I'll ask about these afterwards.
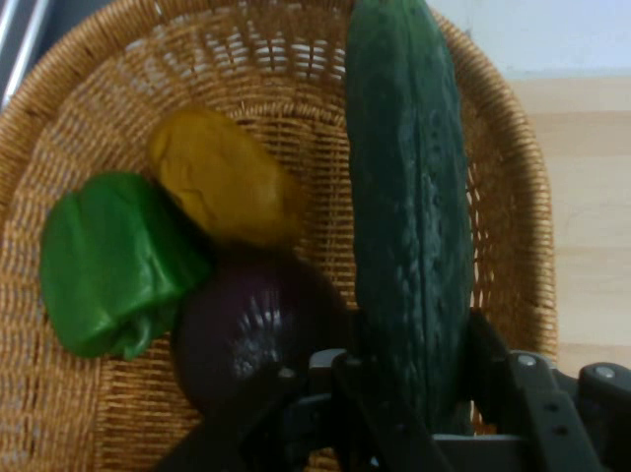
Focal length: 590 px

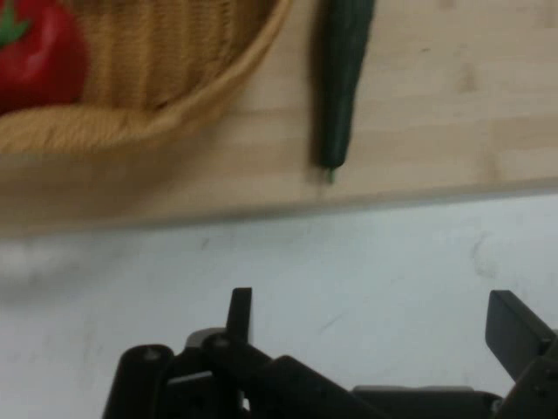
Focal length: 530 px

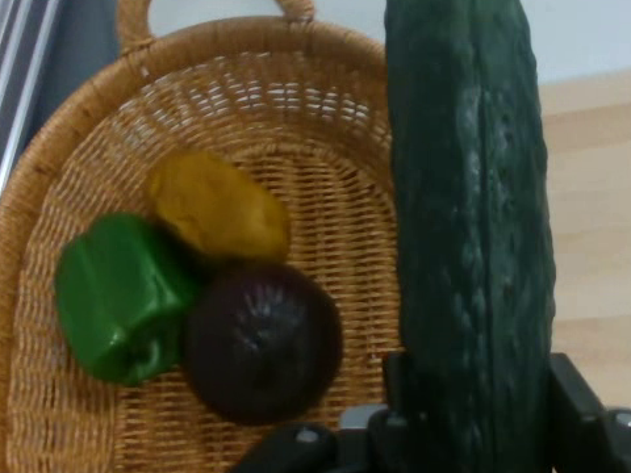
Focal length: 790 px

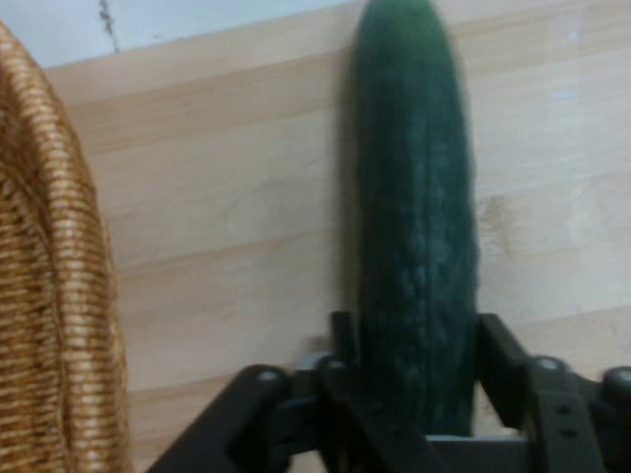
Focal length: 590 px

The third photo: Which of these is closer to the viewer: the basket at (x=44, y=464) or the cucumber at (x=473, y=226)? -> cucumber
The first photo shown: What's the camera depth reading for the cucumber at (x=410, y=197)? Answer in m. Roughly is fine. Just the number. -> 0.15
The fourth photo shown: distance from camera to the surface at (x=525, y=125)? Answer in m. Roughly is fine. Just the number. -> 0.23
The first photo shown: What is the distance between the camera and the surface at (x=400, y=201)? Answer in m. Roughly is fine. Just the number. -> 0.15
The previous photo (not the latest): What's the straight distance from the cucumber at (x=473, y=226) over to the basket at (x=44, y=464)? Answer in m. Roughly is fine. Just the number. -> 0.35
